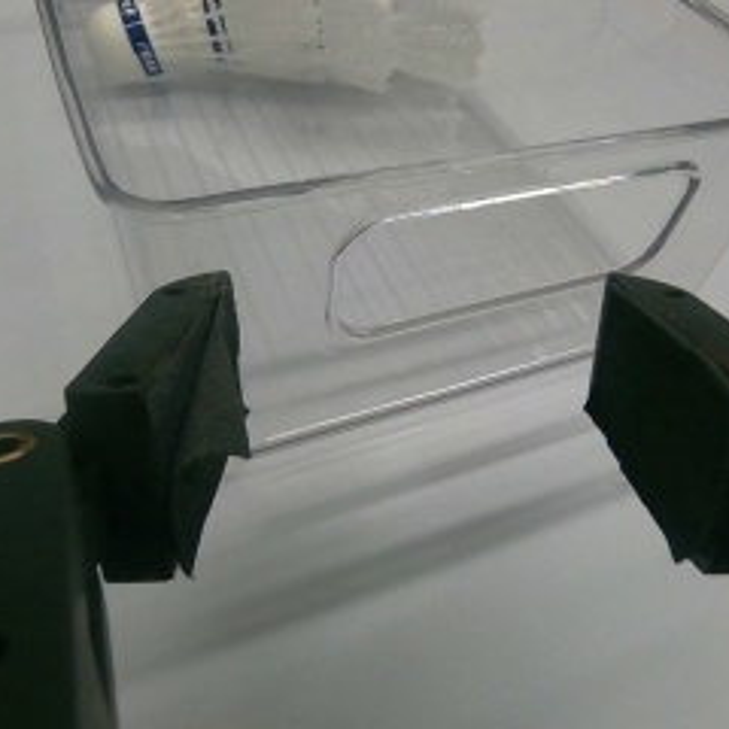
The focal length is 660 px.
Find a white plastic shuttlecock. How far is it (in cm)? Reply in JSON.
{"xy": [344, 41], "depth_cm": 25.7}
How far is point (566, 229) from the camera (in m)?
0.232
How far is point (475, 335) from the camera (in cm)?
19.3
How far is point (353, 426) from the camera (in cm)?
16.8
